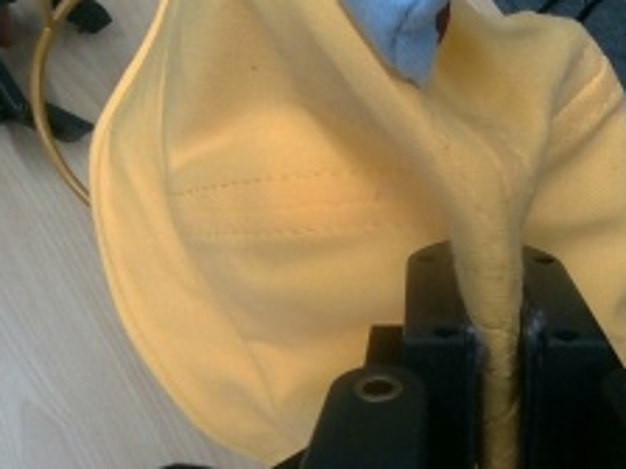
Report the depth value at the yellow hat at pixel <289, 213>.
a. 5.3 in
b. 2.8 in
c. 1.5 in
a
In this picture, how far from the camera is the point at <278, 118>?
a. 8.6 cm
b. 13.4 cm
b
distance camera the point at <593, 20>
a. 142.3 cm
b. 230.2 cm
a
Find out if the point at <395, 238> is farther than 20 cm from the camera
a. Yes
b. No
b
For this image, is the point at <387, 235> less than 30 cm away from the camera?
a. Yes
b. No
a
